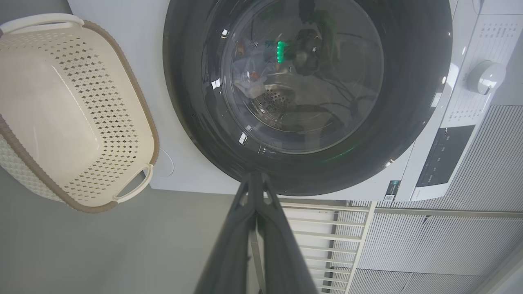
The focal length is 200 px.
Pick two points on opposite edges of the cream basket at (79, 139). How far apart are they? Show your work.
True size ≈ 28.9 cm
Endpoints: (79, 18), (79, 210)
Size in the image = 210 - 18 = 192 px
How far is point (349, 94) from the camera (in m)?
0.350
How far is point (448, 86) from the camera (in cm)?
32.2
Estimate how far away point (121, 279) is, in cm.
48.8
